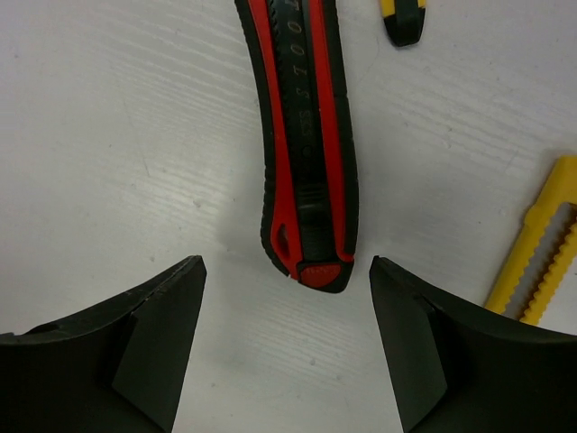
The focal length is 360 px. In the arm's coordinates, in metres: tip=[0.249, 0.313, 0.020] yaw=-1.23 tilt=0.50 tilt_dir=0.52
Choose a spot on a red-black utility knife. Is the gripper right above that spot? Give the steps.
Red-black utility knife: pixel (293, 40)
Going straight down, the gripper lands at: (285, 264)
Error right in the image ≈ 0.004 m
Error up in the image ≈ 0.084 m
Image right, in the arm's axes = (cos(yaw), sin(yaw)) = (cos(-1.23), sin(-1.23)) = (0.334, -0.942)
Image up, in the arm's axes = (-sin(yaw), cos(yaw)) = (0.942, 0.334)
Move = error right × image right + error up × image up = 0.004 × (0.334, -0.942) + 0.084 × (0.942, 0.334) = (0.080, 0.024) m
Goal = tip + move = (0.249, 0.313) + (0.080, 0.024) = (0.329, 0.337) m
Length of the move = √(0.080² + 0.024²) = 0.084 m
Lined up (within 0.02 m)? 0.084 ≥ 0.02, so no
